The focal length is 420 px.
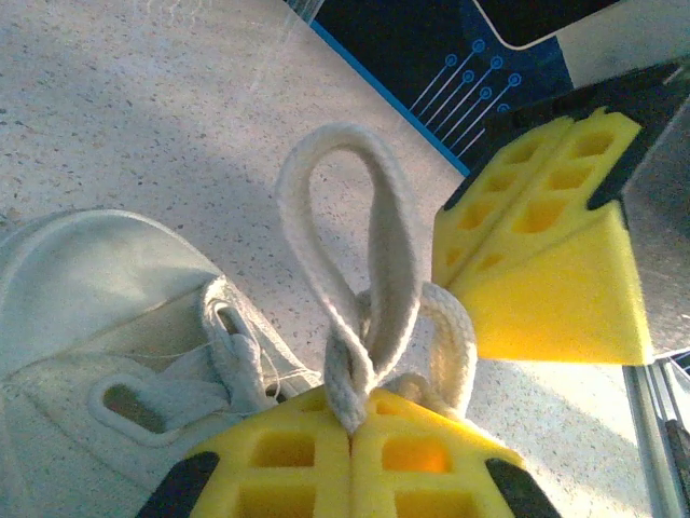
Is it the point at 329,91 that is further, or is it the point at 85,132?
the point at 329,91

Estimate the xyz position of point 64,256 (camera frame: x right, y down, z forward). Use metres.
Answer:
(-0.078, -0.001, 0.116)

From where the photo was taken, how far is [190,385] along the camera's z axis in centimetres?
11.1

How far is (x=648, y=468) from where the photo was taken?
0.358 metres

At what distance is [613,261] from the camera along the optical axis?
77mm

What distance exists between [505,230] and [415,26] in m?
0.665

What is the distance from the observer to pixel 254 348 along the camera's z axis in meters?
0.123

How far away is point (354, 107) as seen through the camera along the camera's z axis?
511 mm

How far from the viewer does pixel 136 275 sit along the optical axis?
0.405ft

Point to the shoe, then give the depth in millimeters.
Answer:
(97, 313), 109 millimeters

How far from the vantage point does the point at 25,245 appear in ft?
0.374

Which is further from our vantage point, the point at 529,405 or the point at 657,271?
the point at 529,405

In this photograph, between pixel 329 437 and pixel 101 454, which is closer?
pixel 329 437

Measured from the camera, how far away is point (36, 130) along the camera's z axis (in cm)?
20.2

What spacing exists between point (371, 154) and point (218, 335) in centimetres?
7.8

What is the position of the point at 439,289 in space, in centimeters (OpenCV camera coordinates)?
(1.8, 0.6, 8.0)

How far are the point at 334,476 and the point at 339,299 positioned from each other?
27 millimetres

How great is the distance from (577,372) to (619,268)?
37.7 cm
